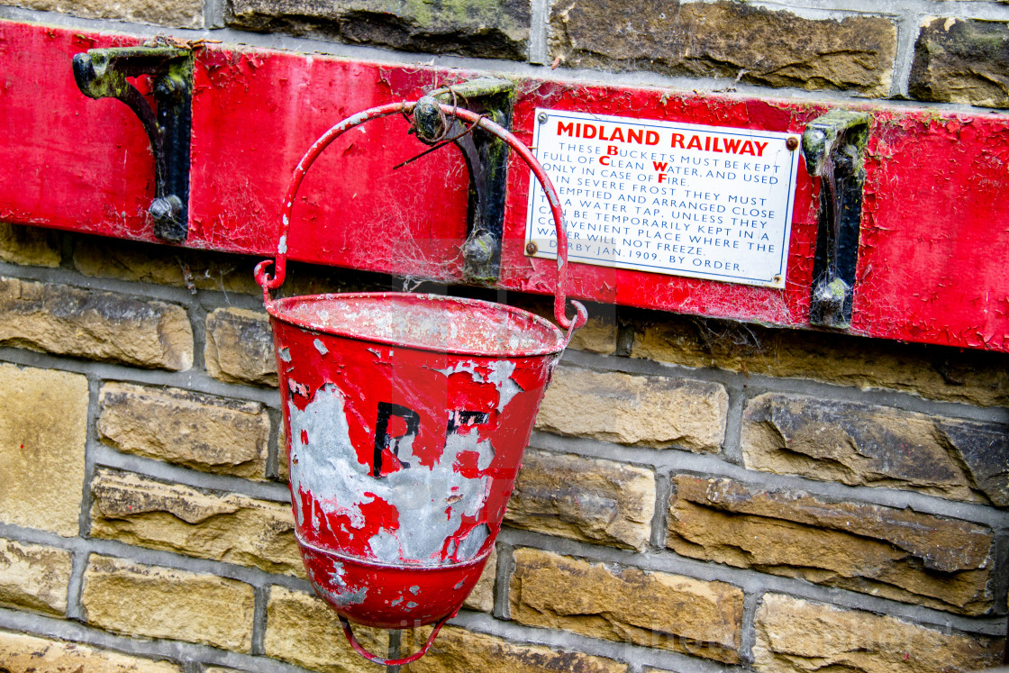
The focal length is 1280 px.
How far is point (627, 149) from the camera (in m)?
1.287
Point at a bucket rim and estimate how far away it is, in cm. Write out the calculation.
Position in the image: (370, 338)
Edges: (268, 308), (566, 338)
Span in the image = √((566 - 268)² + (338 - 308)²) = 300 px
Real span ≈ 26.9 cm
Distance = focal length · real span / span in the image = 1280 · 26.9 / 300 = 114.8 cm
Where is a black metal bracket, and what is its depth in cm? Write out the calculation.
Position in the image: (837, 211)
Edges: (832, 326), (839, 110)
Span in the image = √((839 - 832)² + (326 - 110)²) = 216 px
Real span ≈ 20.6 cm
Distance = focal length · real span / span in the image = 1280 · 20.6 / 216 = 122.1 cm
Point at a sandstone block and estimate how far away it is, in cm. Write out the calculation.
Position in the image: (835, 541)
Edges: (672, 509), (990, 575)
Span in the image = √((990 - 672)² + (575 - 509)²) = 325 px
Real span ≈ 33.6 cm
Distance = focal length · real span / span in the image = 1280 · 33.6 / 325 = 132.3 cm
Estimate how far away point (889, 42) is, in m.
1.251
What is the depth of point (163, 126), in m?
1.351
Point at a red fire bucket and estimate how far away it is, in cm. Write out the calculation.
Position in the image: (405, 426)
Edges: (386, 664), (442, 107)
Span in the image = √((442 - 386)² + (664 - 107)²) = 560 px
Real span ≈ 50.9 cm
Distance = focal length · real span / span in the image = 1280 · 50.9 / 560 = 116.3 cm
